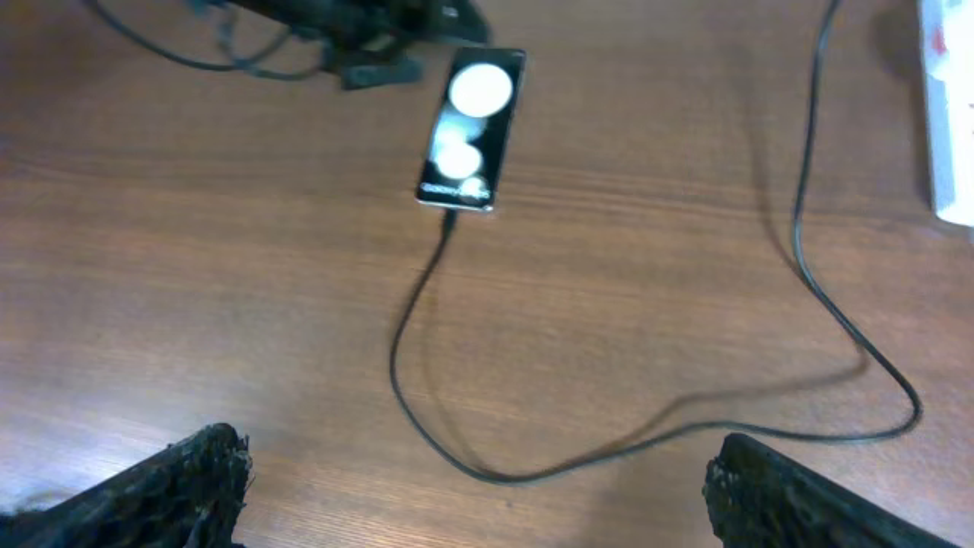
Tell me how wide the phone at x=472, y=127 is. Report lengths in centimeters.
6.8
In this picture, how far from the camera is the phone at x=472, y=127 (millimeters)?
446
